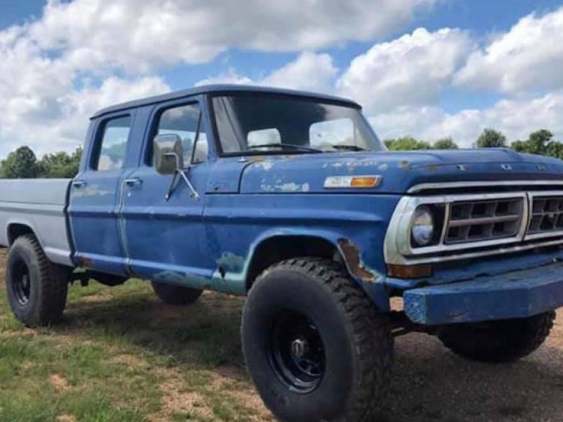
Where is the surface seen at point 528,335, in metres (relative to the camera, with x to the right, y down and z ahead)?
(1.69, 0.86, 4.27)

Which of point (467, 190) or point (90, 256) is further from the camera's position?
point (90, 256)

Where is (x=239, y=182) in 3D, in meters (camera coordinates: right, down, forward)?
(-0.26, -0.18, 3.76)

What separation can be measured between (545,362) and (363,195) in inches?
96.7

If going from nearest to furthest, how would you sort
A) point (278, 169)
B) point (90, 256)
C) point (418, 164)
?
point (418, 164)
point (278, 169)
point (90, 256)

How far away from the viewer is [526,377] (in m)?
4.27

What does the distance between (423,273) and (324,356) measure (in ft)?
2.56

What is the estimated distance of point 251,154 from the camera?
407 centimetres

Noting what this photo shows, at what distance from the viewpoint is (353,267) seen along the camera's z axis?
3.16 m

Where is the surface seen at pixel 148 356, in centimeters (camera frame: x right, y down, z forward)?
(-106, 117, 486)

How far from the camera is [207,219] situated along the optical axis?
3.95 meters

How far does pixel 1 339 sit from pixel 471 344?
397 centimetres

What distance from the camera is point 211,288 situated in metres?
4.04

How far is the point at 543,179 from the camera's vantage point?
11.8 ft

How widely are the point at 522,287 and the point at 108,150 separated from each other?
145 inches

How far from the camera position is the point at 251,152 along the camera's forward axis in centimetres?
410

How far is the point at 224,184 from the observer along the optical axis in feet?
12.7

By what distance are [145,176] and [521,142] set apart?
93.2 feet

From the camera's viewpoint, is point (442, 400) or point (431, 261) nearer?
point (431, 261)

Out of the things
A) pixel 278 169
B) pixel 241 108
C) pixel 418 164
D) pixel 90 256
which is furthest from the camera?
pixel 90 256

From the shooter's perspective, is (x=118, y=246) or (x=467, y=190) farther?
(x=118, y=246)

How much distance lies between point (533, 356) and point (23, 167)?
40.9m

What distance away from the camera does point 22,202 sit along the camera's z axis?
607 centimetres
